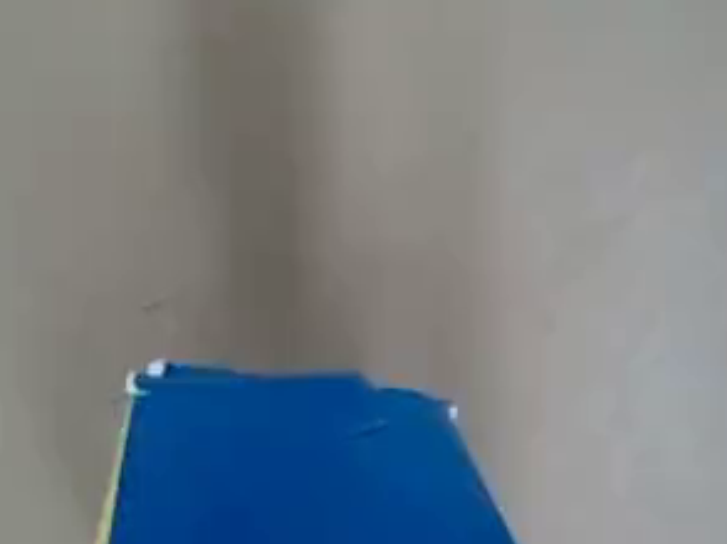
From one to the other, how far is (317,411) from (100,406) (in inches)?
17.01

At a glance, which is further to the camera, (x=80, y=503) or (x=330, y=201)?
(x=80, y=503)

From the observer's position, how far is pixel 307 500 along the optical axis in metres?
0.106

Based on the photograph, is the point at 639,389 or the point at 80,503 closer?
the point at 639,389

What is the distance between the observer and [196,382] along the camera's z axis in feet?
0.447

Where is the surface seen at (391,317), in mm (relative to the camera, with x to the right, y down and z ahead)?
(14, 24, 487)

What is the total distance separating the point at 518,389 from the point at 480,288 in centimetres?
5.9

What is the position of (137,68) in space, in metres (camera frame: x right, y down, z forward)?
(-0.105, -0.093, 0.460)

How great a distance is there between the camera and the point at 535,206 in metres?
0.456

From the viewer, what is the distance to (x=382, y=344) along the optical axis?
494mm

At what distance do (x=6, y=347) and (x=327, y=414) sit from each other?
0.444 m

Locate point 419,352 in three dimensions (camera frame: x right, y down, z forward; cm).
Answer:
(2.8, 4.2, 49.2)

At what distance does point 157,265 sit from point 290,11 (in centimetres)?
14.4

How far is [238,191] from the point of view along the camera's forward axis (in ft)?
1.557

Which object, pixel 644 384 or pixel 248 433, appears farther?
pixel 644 384

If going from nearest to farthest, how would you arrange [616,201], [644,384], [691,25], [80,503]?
[691,25] → [616,201] → [644,384] → [80,503]

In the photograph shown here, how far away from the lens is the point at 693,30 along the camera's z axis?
1.373ft

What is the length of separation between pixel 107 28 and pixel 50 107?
50mm

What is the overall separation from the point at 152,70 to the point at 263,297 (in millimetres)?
121

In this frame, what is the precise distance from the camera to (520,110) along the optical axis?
0.441m

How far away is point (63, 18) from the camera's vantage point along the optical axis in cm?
45.7

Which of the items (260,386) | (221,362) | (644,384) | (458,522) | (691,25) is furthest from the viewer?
(221,362)

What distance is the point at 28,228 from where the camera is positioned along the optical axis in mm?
500
